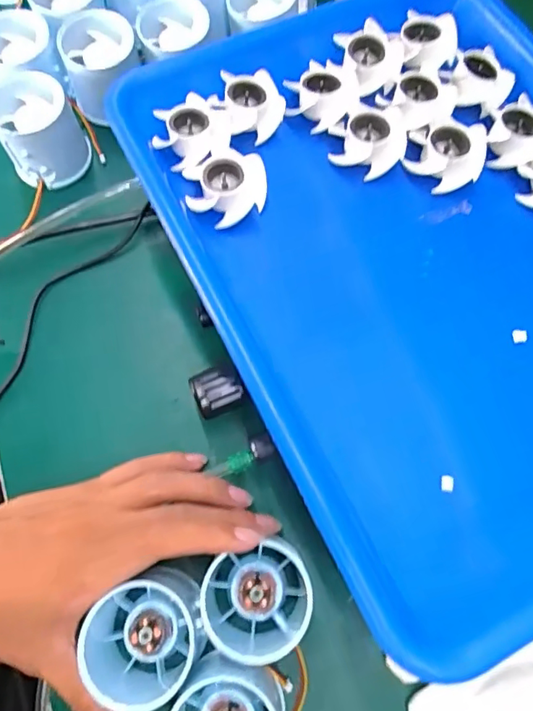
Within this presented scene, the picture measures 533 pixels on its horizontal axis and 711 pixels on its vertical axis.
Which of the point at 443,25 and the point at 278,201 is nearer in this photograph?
the point at 278,201

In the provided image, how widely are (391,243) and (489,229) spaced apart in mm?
57

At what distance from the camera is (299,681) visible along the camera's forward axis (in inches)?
10.21

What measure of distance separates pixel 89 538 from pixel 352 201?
0.23m

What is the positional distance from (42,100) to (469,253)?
296mm

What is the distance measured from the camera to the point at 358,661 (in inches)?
10.24

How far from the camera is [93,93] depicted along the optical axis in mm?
351

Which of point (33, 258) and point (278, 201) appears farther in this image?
point (33, 258)

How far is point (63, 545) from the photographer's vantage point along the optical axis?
233 mm

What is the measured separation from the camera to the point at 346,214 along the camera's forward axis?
0.28 metres

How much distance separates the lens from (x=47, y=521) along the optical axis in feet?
0.82

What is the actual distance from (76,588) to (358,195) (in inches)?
9.76

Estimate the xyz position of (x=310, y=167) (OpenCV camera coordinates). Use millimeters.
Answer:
(25, -109, 285)

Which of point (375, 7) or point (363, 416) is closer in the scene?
point (363, 416)

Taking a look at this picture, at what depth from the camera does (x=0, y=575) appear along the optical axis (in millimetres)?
229

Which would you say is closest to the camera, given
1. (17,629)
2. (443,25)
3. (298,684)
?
(17,629)

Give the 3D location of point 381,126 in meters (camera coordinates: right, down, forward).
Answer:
(0.066, -0.131, 0.280)

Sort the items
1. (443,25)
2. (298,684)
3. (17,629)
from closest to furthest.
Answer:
(17,629)
(298,684)
(443,25)

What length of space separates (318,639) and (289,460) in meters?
0.13

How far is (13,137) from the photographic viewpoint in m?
0.31

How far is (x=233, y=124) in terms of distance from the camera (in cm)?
28.1

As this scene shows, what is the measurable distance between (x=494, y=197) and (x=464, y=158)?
3.2 cm

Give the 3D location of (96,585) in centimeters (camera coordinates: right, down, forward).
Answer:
(-7.5, 10.2, 21.7)
